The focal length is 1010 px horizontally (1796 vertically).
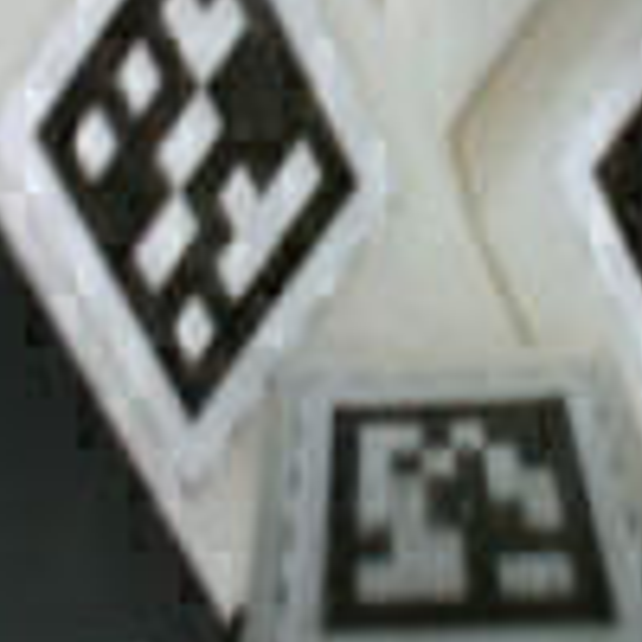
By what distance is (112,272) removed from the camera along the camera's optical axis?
0.299 ft

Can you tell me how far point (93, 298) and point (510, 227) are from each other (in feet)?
0.123

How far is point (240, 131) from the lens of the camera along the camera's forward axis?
3.49 inches

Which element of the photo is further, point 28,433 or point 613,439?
point 28,433

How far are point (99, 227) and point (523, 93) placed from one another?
0.038m

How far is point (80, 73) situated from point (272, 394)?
0.92 inches

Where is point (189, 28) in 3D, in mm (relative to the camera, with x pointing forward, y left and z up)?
(87, 11, 14)

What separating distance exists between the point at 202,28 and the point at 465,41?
25 mm

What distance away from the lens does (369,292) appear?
9.2cm

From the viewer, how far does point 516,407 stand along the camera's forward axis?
0.079 m

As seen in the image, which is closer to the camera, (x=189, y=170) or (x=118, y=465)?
(x=189, y=170)

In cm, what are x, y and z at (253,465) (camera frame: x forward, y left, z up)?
(9.5, 0.6, -0.7)

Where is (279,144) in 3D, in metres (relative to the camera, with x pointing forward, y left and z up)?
(0.089, 0.004, 0.009)

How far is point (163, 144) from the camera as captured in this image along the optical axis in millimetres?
89

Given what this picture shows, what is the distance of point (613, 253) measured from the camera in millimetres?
91

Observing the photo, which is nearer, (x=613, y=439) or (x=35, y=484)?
(x=613, y=439)

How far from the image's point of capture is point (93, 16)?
86 mm

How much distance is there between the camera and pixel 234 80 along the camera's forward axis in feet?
0.288

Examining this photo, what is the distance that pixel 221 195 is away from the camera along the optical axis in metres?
0.090

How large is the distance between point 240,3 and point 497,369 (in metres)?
0.029
